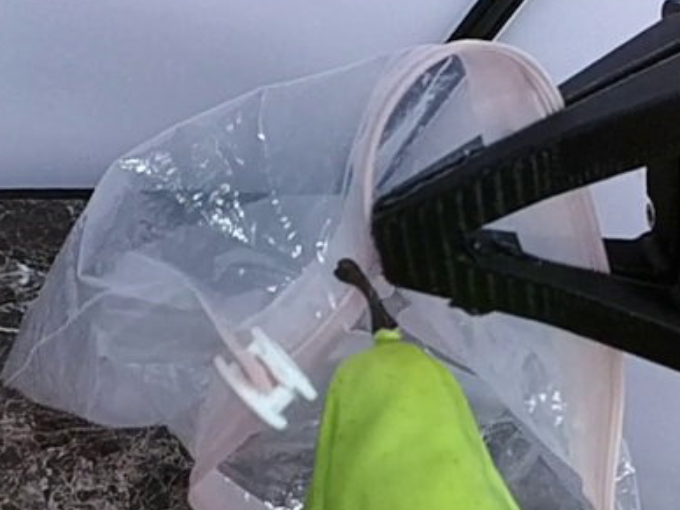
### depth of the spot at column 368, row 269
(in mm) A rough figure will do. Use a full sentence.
The spot at column 368, row 269 appears at a camera distance of 120 mm.

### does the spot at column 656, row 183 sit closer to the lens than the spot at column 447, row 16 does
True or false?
true

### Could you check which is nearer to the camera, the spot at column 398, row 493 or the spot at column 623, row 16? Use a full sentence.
Of the spot at column 623, row 16 and the spot at column 398, row 493, the one nearer the lens is the spot at column 398, row 493.

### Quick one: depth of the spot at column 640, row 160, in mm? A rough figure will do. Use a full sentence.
The distance between the lens and the spot at column 640, row 160 is 86 mm.

